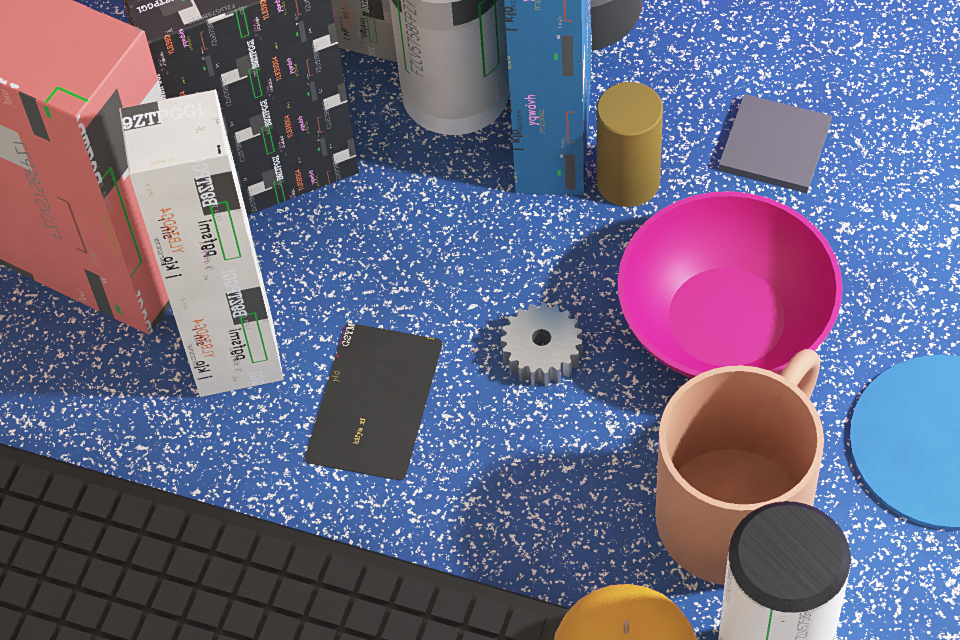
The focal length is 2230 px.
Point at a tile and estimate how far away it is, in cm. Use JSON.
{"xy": [775, 143], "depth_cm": 123.5}
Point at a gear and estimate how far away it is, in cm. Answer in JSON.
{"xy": [548, 355], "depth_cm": 116.2}
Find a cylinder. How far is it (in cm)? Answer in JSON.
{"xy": [629, 143], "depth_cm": 117.3}
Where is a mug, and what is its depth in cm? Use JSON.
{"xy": [734, 456], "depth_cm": 113.8}
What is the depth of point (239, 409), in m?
1.171
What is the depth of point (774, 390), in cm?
107.7
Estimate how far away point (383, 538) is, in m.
1.128
